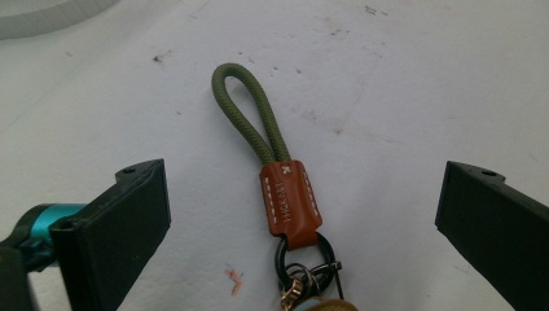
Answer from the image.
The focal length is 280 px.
1. What's the range from the camera to point (192, 90)?
Options: 17 centimetres | 30 centimetres | 55 centimetres
17 centimetres
2. What's the z-distance of point (83, 14) from the camera?
Options: 19 centimetres | 35 centimetres | 10 centimetres
19 centimetres
3. I'd like to know which is nearer the camera: point (65, 161) or point (162, 69).
Options: point (162, 69) | point (65, 161)
point (65, 161)
4. Farther one, point (71, 58) or point (449, 191)?
Options: point (449, 191) | point (71, 58)
point (71, 58)
5. Would you say point (338, 231) sits under 26 centimetres away from the camera?
Options: Yes | No
Yes
